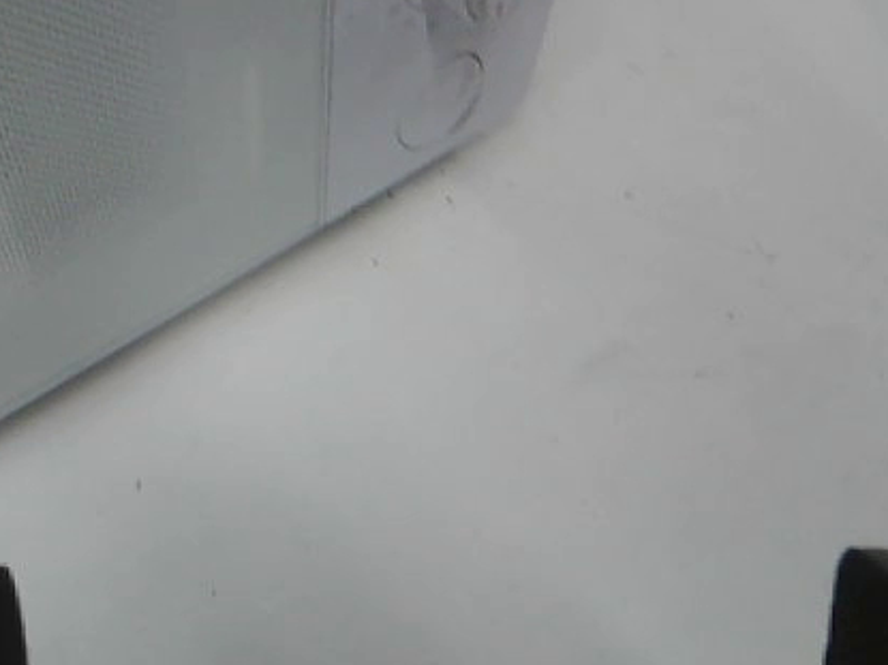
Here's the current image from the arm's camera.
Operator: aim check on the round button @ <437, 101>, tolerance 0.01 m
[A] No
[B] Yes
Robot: A
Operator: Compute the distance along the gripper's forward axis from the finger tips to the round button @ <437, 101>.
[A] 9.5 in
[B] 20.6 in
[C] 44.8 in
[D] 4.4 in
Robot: A
